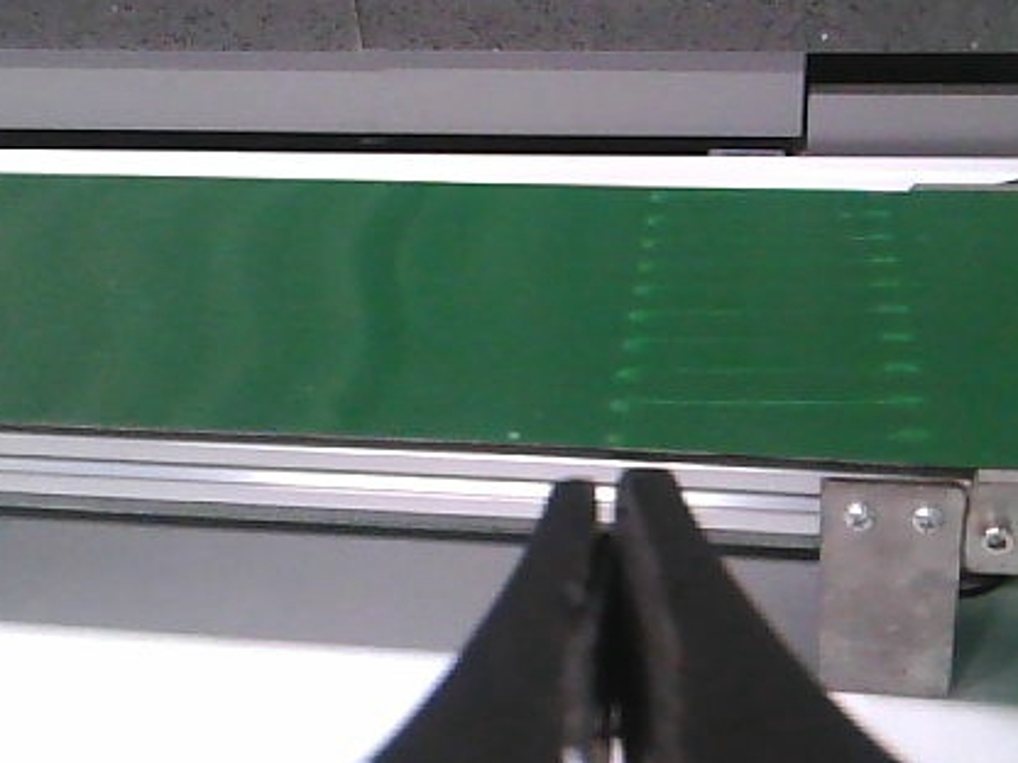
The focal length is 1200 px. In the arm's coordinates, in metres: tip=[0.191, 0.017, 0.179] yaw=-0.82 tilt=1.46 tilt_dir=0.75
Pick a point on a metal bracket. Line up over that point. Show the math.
Metal bracket: at (904, 580)
Going straight down, the gripper lands: below the image
Gap right in the image ≈ 0.064 m
Gap up in the image ≈ 0.140 m
Image right, in the arm's axes = (cos(yaw), sin(yaw)) = (cos(-0.82), sin(-0.82)) = (0.682, -0.731)
Image up, in the arm's axes = (-sin(yaw), cos(yaw)) = (0.731, 0.682)
Move = gap right × image right + gap up × image up = 0.064 × (0.682, -0.731) + 0.140 × (0.731, 0.682) = (0.146, 0.049) m
Target = tip + move = (0.191, 0.017) + (0.146, 0.049) = (0.337, 0.066) m
Length of the move = √(0.146² + 0.049²) = 0.154 m
Lined up before moving (within 0.02 m)? 0.154 ≥ 0.02, so no
